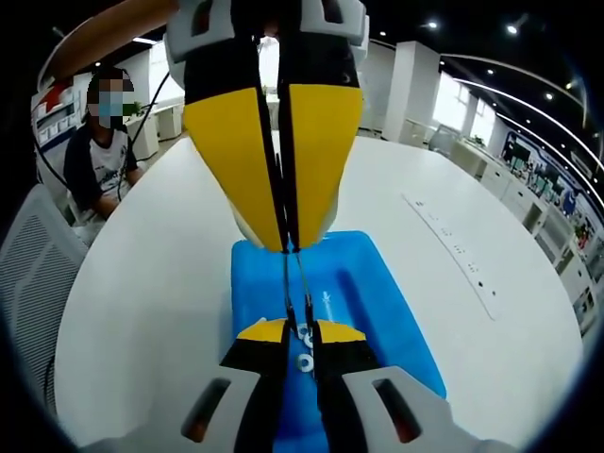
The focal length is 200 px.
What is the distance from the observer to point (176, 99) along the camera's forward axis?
295.8cm

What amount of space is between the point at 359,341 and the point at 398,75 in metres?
4.584

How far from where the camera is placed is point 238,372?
0.056 m

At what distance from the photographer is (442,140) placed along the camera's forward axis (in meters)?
2.082

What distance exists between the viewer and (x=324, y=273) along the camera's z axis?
20.4 cm

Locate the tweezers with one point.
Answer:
[307, 284]

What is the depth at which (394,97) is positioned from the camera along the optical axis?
3.097m

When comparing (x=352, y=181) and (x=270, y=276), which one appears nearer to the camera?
(x=270, y=276)

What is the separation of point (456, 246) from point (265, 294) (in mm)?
302

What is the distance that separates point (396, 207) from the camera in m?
0.328

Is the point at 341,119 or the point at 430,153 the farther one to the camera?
the point at 430,153

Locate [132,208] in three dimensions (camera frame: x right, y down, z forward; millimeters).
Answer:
(-311, -43, 262)

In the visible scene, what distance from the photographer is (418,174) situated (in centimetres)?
47.7

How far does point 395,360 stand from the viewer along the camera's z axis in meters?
0.122

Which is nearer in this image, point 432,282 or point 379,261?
point 379,261

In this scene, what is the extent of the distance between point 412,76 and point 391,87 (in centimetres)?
58.1

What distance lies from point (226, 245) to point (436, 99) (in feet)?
16.141

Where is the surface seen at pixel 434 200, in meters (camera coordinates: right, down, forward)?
(0.289, -0.068, 0.371)
